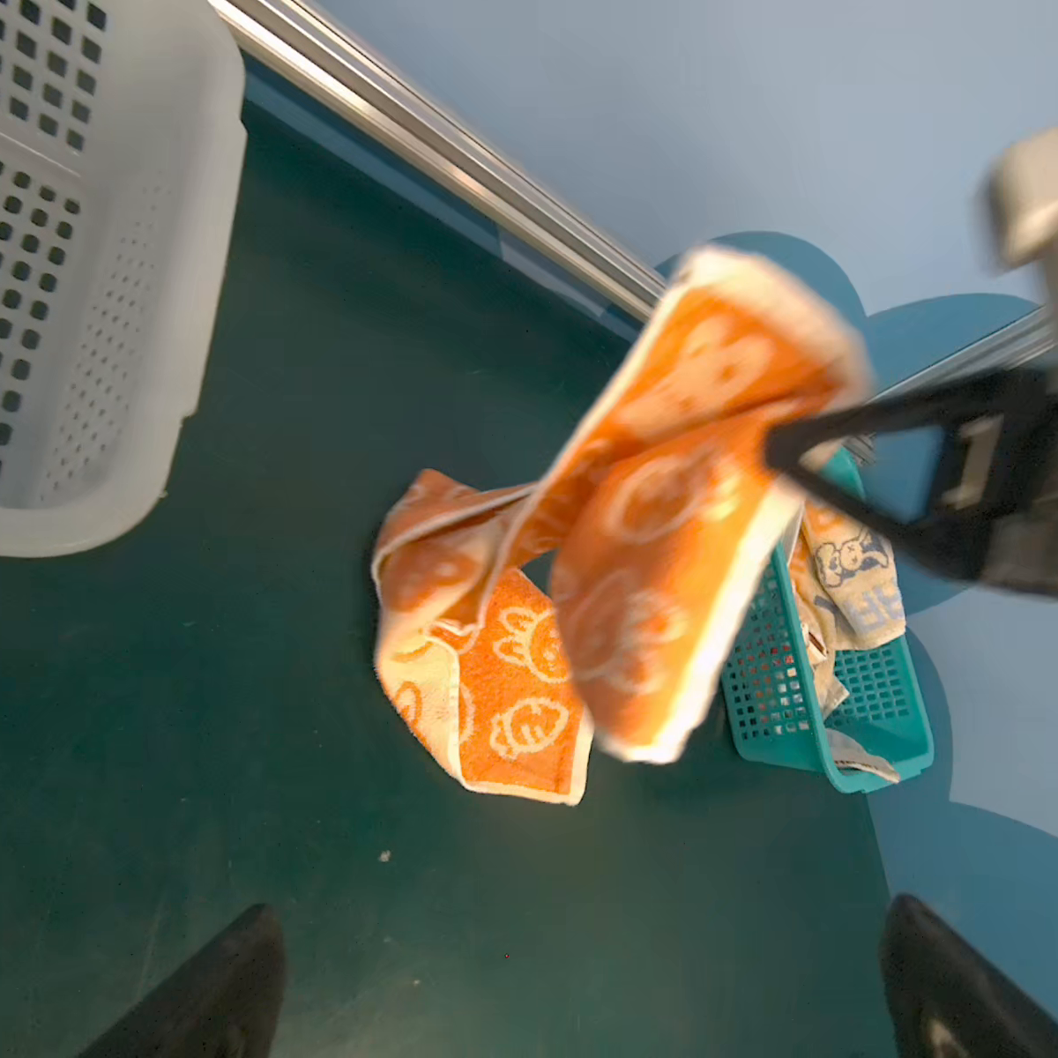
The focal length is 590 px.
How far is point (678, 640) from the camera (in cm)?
23.3
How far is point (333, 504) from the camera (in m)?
0.34
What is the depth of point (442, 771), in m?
0.34
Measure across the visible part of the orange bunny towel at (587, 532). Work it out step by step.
Real span ≈ 29.3 cm
Endpoints: (460, 781), (731, 252)
Span in the image = √((731 - 460)² + (781 - 252)²) = 594 px
